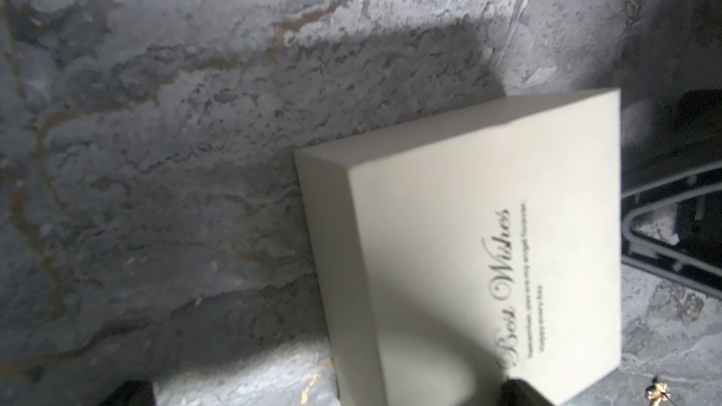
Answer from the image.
(1) Does the earrings seen at (660, 393) lie within pixel columns 0 to width / 2?
Solution: no
(2) Taking the gripper as zero, is the earrings seen at (660, 393)'s sideways error toward the camera's right or left?
Solution: right
